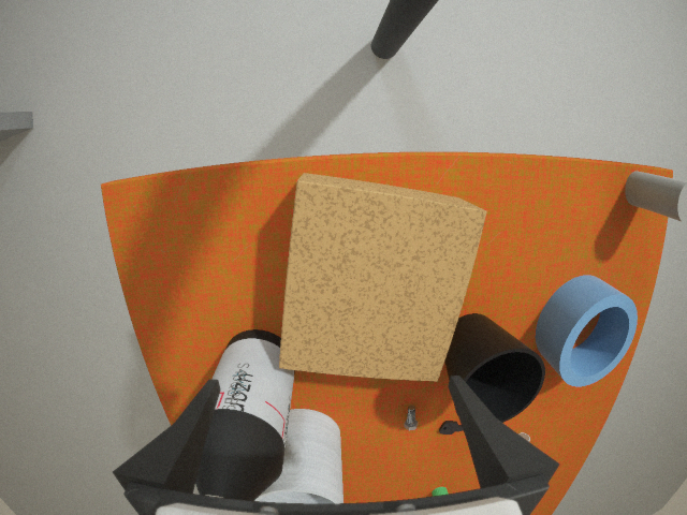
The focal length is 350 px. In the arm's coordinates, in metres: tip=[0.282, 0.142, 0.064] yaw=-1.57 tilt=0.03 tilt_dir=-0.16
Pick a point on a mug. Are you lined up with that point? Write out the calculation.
Mug: pixel (309, 461)
Spot straight below the gripper: (332, 293)
Error right in the image ~ -0.022 m
Error up in the image ~ -0.153 m
Image right, in the arm's axes = (cos(yaw), sin(yaw)) = (cos(-1.57), sin(-1.57)) = (0.001, -1.000)
Image up, in the arm's axes = (-sin(yaw), cos(yaw)) = (1.000, 0.001)
Move = error right * image right + error up * image up = -0.022 * (0.001, -1.000) + (-0.153) * (1.000, 0.001) = (-0.153, 0.022) m
Target = tip + move = (0.282, 0.142) + (-0.153, 0.022) = (0.129, 0.164) m
Distance to move = sqrt((-0.153)**2 + 0.022**2) = 0.155 m
Lined up (within 0.02 m)? 0.155 >= 0.02, so no
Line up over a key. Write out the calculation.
Key: pixel (450, 427)
Spot straight below the gripper: (332, 293)
Error right in the image ~ 0.123 m
Error up in the image ~ -0.189 m
Image right, in the arm's axes = (cos(yaw), sin(yaw)) = (cos(-1.57), sin(-1.57)) = (0.001, -1.000)
Image up, in the arm's axes = (-sin(yaw), cos(yaw)) = (1.000, 0.001)
Move = error right * image right + error up * image up = 0.123 * (0.001, -1.000) + (-0.189) * (1.000, 0.001) = (-0.189, -0.123) m
Target = tip + move = (0.282, 0.142) + (-0.189, -0.123) = (0.093, 0.019) m
Distance to move = sqrt((-0.189)**2 + (-0.123)**2) = 0.225 m
Lined up before moving (within 0.02 m)? 0.225 >= 0.02, so no
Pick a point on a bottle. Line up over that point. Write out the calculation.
Bottle: pixel (247, 420)
Spot straight below the gripper: (332, 293)
Error right in the image ~ -0.053 m
Error up in the image ~ -0.062 m
Image right, in the arm's axes = (cos(yaw), sin(yaw)) = (cos(-1.57), sin(-1.57)) = (0.001, -1.000)
Image up, in the arm's axes = (-sin(yaw), cos(yaw)) = (1.000, 0.001)
Move = error right * image right + error up * image up = -0.053 * (0.001, -1.000) + (-0.062) * (1.000, 0.001) = (-0.062, 0.053) m
Target = tip + move = (0.282, 0.142) + (-0.062, 0.053) = (0.220, 0.195) m
Distance to move = sqrt((-0.062)**2 + 0.053**2) = 0.082 m
Lined up before moving (within 0.02 m)? 0.082 >= 0.02, so no
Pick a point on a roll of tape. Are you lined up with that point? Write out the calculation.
Roll of tape: pixel (570, 321)
Spot straight below the gripper: (332, 293)
Error right in the image ~ 0.204 m
Error up in the image ~ -0.043 m
Image right, in the arm's axes = (cos(yaw), sin(yaw)) = (cos(-1.57), sin(-1.57)) = (0.001, -1.000)
Image up, in the arm's axes = (-sin(yaw), cos(yaw)) = (1.000, 0.001)
Move = error right * image right + error up * image up = 0.204 * (0.001, -1.000) + (-0.043) * (1.000, 0.001) = (-0.043, -0.204) m
Target = tip + move = (0.282, 0.142) + (-0.043, -0.204) = (0.239, -0.062) m
Distance to move = sqrt((-0.043)**2 + (-0.204)**2) = 0.208 m
Lined up (within 0.02 m)? 0.208 >= 0.02, so no
